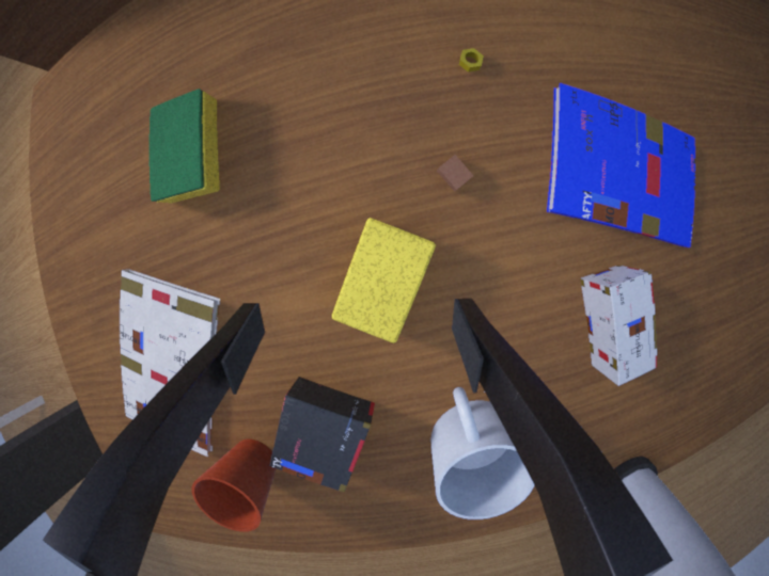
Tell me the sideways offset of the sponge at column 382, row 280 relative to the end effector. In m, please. 0.013 m to the right.
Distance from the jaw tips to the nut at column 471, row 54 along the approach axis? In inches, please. About 7.9 in.
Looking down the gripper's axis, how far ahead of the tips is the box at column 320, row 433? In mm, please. About 79 mm.
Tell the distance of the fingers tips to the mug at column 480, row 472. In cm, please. About 27.5 cm.
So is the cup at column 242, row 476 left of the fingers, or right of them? Left.
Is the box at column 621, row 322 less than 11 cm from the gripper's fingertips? No.
